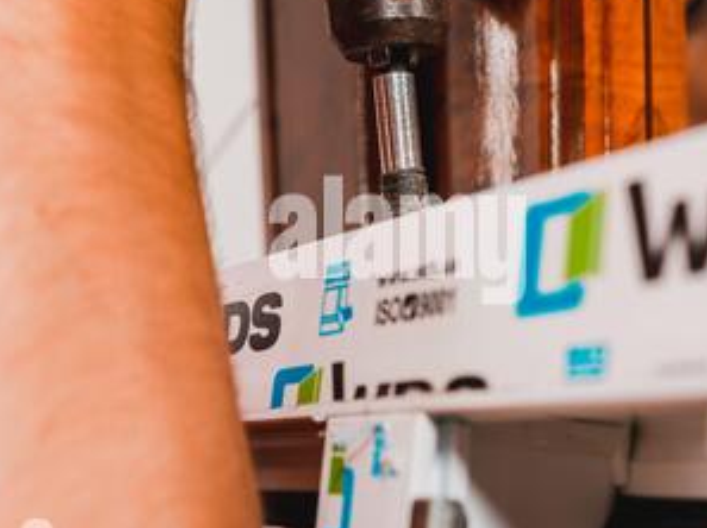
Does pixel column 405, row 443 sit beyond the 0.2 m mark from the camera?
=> yes
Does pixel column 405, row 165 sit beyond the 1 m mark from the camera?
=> no
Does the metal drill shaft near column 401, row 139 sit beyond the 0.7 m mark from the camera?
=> no
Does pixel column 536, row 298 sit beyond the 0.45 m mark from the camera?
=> no
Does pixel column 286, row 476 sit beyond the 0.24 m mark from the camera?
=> yes
